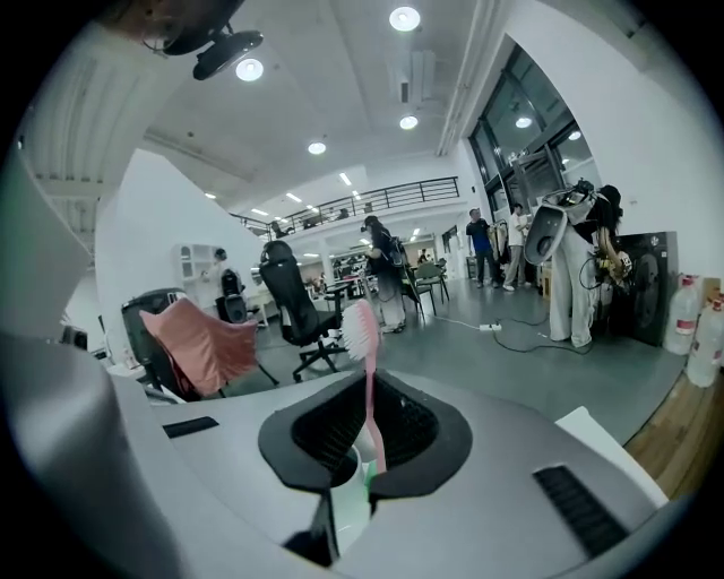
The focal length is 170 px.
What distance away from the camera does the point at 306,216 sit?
20.118 ft

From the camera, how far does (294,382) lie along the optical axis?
128.7 centimetres

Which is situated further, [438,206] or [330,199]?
[330,199]

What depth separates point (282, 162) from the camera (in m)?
4.898

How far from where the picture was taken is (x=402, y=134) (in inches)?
169.19

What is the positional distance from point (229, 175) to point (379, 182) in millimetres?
5822

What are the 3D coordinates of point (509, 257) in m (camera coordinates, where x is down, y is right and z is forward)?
(-0.718, 3.240, 3.292)

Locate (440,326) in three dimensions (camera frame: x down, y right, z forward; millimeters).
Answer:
(467, 860, 1973)

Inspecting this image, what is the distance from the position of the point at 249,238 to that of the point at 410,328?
429.2 cm

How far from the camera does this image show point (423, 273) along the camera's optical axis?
2.812 meters

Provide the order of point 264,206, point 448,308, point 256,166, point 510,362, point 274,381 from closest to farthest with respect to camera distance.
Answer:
point 510,362 → point 274,381 → point 448,308 → point 256,166 → point 264,206

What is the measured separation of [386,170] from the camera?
17.594 ft

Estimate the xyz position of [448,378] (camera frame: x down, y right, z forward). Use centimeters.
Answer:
(63.4, 54.9, 105.6)

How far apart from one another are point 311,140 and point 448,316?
20.650 ft

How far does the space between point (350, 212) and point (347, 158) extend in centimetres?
192.5

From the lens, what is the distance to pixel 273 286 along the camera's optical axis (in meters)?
1.204

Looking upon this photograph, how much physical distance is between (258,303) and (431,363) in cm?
378.0

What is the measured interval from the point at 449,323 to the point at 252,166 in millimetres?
7759

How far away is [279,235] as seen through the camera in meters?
6.173

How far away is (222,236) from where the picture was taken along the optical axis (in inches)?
111.65

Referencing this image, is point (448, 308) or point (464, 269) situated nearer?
point (448, 308)

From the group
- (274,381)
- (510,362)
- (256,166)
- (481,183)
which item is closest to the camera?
(510,362)

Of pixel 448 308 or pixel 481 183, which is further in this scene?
pixel 481 183
